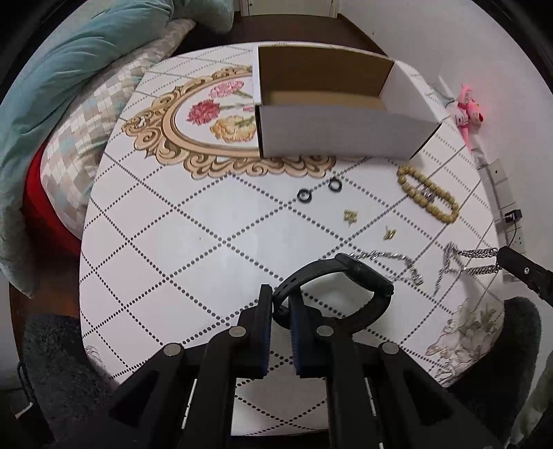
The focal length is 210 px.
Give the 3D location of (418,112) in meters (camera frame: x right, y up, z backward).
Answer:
(0.152, 0.133, -0.164)

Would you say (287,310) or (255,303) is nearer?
(287,310)

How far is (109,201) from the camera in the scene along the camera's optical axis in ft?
0.618

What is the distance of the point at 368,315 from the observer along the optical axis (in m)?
0.120

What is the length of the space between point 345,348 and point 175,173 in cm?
21.3

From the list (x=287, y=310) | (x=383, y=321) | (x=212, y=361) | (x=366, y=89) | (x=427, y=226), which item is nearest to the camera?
(x=212, y=361)

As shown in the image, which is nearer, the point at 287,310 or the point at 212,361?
the point at 212,361

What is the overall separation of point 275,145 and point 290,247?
0.095 metres

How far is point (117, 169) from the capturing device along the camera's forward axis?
199 millimetres

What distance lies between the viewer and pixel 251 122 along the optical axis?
0.214 metres

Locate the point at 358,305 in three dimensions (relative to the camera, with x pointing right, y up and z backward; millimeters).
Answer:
(69, -61, -167)

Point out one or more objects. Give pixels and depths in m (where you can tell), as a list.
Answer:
- round table [173, 242]: 0.179 m
- open white cardboard box [332, 135]: 0.173 m
- wooden bead bracelet [429, 197]
- black watch [366, 276]: 0.121 m

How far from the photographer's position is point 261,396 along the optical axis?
14.5cm

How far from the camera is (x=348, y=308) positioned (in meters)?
0.167

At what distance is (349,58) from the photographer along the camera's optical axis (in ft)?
0.584

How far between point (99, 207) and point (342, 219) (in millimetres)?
274

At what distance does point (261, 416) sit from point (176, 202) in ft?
0.717

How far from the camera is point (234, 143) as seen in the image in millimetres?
206
